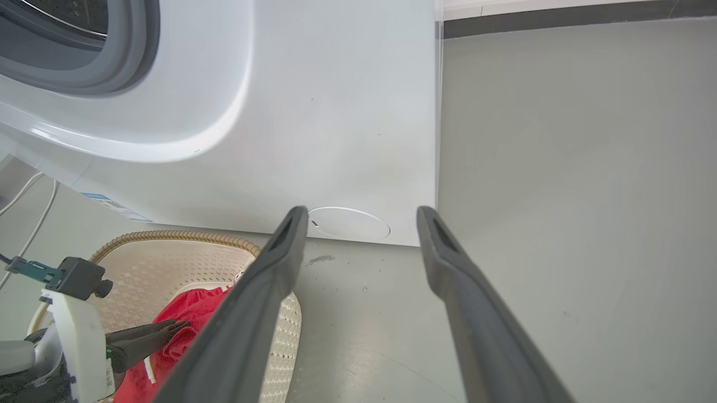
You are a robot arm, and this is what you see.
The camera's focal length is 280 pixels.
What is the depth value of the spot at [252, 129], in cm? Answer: 23.0
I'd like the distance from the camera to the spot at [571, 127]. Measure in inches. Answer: 18.7
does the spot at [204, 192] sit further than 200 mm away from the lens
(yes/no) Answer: yes
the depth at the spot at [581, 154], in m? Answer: 0.442
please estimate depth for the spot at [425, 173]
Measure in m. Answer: 0.243
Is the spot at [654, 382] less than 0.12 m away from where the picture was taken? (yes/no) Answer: no
